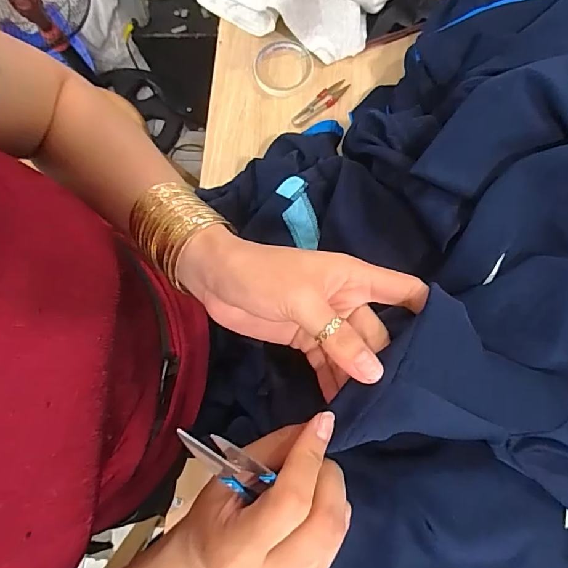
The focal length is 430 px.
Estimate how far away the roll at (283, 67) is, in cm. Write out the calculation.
Edge pixels: (252, 67), (313, 67)
Actual size ~ 8.9 cm
Apparent size = 313 - 252 = 61 px
Distance from the camera = focal length * actual size / apparent size = 430 * 8.9 / 61 = 62.7 cm
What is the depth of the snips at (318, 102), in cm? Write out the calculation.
Edge pixels: (296, 128), (346, 80)
Actual size ~ 10.0 cm
Apparent size = sqrt((346 - 296)**2 + (128 - 80)**2) = 69 px
Distance from the camera = focal length * actual size / apparent size = 430 * 10.0 / 69 = 62.3 cm
